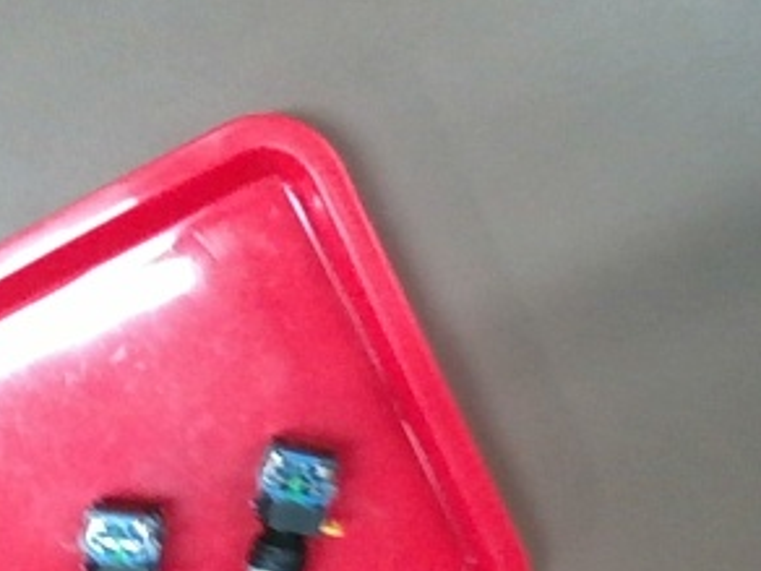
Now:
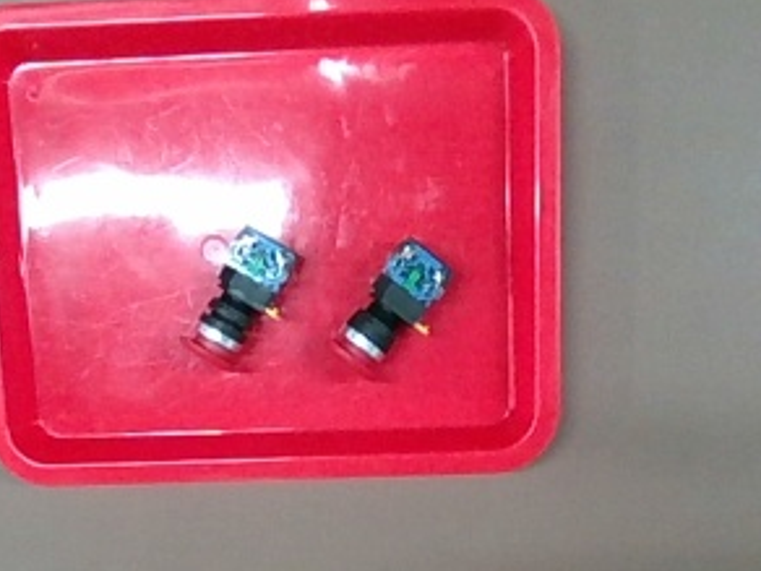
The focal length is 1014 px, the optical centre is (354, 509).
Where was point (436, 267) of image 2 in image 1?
[314, 462]
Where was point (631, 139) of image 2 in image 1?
[472, 212]
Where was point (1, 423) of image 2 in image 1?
out of view
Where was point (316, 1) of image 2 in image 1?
[42, 236]
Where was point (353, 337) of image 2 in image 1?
out of view
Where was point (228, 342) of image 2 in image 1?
out of view
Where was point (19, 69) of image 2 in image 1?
out of view
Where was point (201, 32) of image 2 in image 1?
out of view
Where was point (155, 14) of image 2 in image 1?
out of view
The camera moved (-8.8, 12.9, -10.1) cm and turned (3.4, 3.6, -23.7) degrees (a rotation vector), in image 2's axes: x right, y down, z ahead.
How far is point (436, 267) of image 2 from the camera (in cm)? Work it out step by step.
Same point in image 1: (314, 462)
Lens distortion: small
Corrected for the turn = (314, 462) rotated by (-3.4, -3.6, 23.7) degrees = (262, 495)
Shift in y = 495 − 267 = 228 px
Pixels from centre = 495 − 509 = -14 px
Depth = (focal length × move down − pixels from centre × move ahead) / shift = (1014 × 12.9 − (-14) × (-10.1)) / 228 = (13080.6 − 141.4) / 228 = 12939.2 / 228 = 56.8 cm
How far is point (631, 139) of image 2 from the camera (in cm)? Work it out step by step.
Same point in image 1: (472, 212)
Lens distortion: small
Corrected for the turn = (472, 212) rotated by (-3.4, -3.6, 23.7) degrees = (503, 334)
Shift in y = 334 − 139 = 195 px
Pixels from centre = 334 − 509 = -175 px
Depth = (focal length × move down − pixels from centre × move ahead) / shift = (1014 × 12.9 − (-175) × (-10.1)) / 195 = (13080.6 − 1767.5) / 195 = 11313.1 / 195 = 58.0 cm
